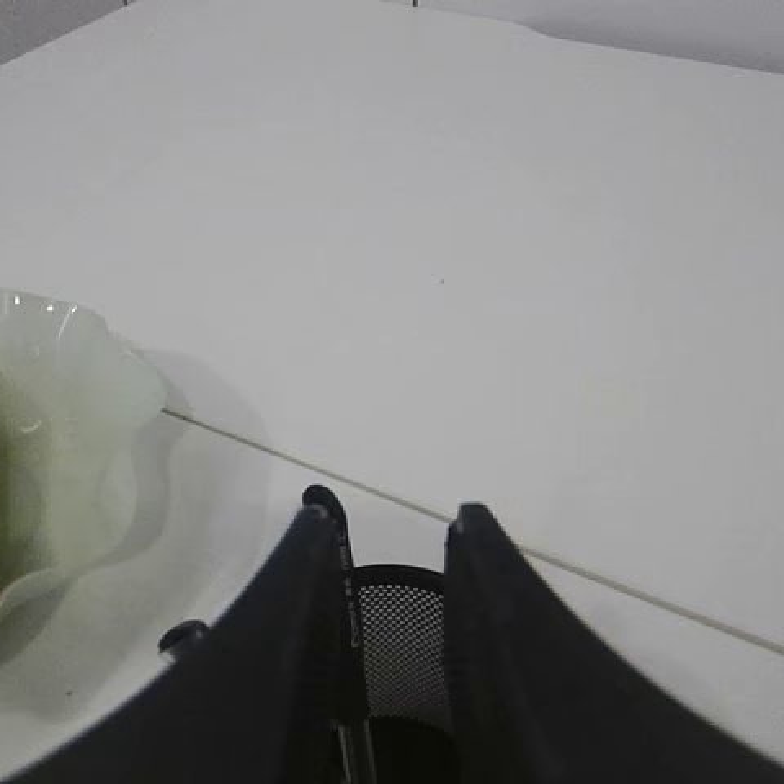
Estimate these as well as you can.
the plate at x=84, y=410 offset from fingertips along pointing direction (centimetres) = 25.1
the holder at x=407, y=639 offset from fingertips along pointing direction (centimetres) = 9.0
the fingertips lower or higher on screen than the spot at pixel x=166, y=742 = higher
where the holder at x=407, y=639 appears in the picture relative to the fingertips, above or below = below
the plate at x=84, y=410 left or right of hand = left
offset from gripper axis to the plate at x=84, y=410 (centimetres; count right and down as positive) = -14.3, 11.0
